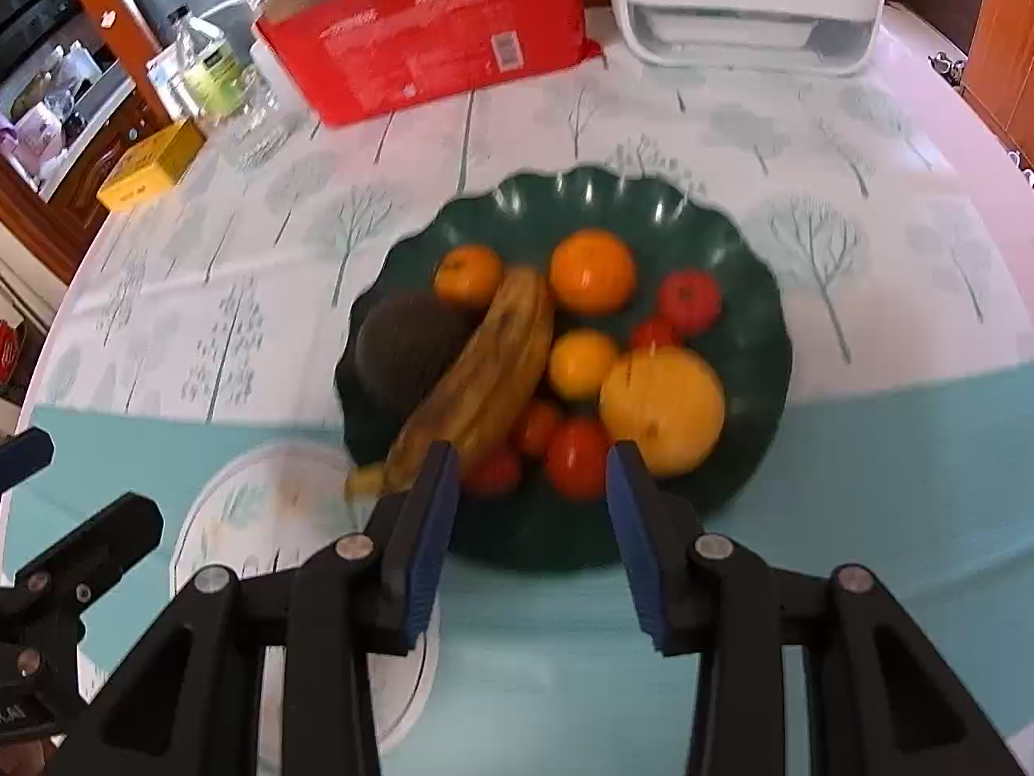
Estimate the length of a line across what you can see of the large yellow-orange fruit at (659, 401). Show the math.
Physical size: about 5.6 cm
Opposite edges: (614, 362), (714, 448)
Size in pixels = sqrt((714 - 614)^2 + (448 - 362)^2) = 132 px
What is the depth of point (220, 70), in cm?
46.7
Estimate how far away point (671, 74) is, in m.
0.39
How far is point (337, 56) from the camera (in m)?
0.37
